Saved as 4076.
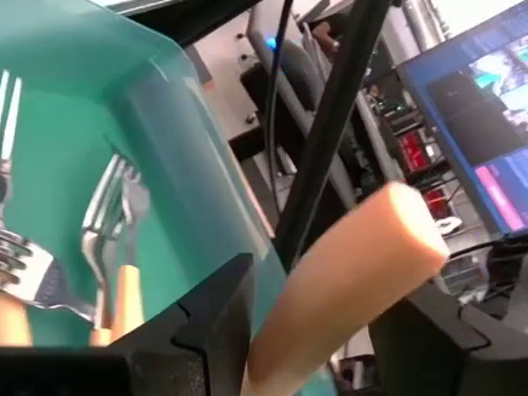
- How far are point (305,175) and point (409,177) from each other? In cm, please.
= 94.0
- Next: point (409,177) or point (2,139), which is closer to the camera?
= point (2,139)
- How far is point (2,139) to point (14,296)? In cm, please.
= 7.6
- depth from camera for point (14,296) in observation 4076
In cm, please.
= 14.7
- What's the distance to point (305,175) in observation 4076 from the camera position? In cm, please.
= 25.2
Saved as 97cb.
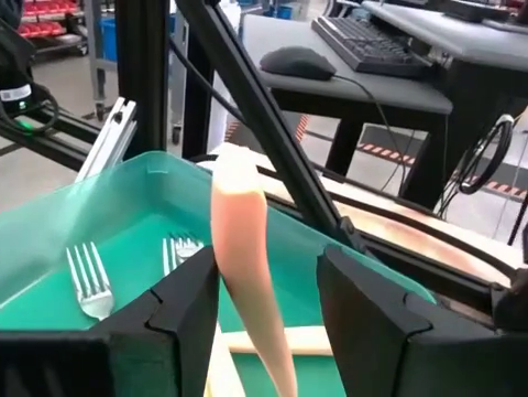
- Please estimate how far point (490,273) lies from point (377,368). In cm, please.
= 34.7
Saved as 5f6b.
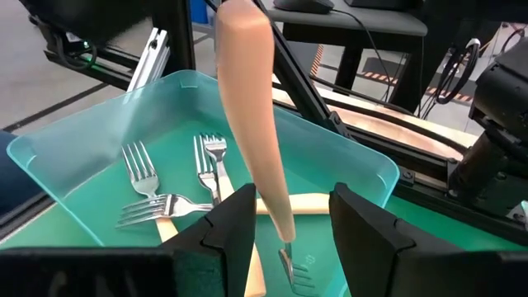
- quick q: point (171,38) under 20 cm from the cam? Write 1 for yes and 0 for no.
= 0
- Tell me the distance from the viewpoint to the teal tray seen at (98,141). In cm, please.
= 26.1
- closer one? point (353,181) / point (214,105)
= point (353,181)
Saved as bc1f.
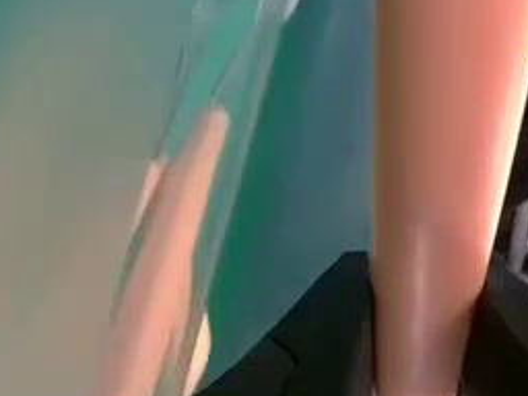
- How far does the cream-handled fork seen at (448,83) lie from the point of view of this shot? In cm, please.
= 6.7
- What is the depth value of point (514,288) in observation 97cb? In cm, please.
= 28.5
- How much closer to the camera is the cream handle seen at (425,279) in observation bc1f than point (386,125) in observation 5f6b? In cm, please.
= 29.8
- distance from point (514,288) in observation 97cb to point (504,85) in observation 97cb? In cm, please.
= 41.6
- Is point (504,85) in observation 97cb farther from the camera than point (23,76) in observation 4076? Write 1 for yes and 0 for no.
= 1
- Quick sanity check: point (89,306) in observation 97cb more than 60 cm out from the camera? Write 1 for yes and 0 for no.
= 0
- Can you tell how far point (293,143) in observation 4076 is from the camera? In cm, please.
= 60.0
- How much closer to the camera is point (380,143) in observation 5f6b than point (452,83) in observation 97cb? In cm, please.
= 27.2
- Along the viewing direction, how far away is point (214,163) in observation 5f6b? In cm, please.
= 28.3
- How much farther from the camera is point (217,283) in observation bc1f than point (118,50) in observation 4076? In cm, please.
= 3.6
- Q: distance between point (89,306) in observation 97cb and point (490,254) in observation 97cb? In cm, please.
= 36.8
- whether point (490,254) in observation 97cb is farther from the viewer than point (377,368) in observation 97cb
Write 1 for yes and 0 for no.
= 1
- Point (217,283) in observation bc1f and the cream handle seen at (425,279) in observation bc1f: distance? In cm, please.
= 18.7
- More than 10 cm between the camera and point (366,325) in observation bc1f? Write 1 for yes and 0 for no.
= 0
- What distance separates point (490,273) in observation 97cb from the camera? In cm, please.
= 35.6
